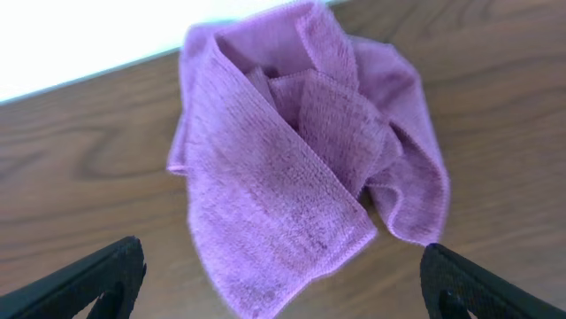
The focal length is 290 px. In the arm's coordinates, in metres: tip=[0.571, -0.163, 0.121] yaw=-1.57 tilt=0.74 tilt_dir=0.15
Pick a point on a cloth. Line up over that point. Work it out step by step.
Cloth: at (305, 128)
Spot straight below the gripper: (299, 257)
Error right in the image ≈ 0.005 m
Error up in the image ≈ 0.086 m
Image right, in the arm's axes = (cos(yaw), sin(yaw)) = (cos(-1.57), sin(-1.57)) = (0.001, -1.000)
Image up, in the arm's axes = (-sin(yaw), cos(yaw)) = (1.000, 0.001)
Move = error right * image right + error up * image up = 0.005 * (0.001, -1.000) + 0.086 * (1.000, 0.001) = (0.086, -0.005) m
New position = tip + move = (0.571, -0.163) + (0.086, -0.005) = (0.657, -0.168) m
Distance to move = sqrt(0.086^2 + (-0.005)^2) = 0.086 m
Lined up to begin with (within 0.02 m)? 0.086 >= 0.02, so no
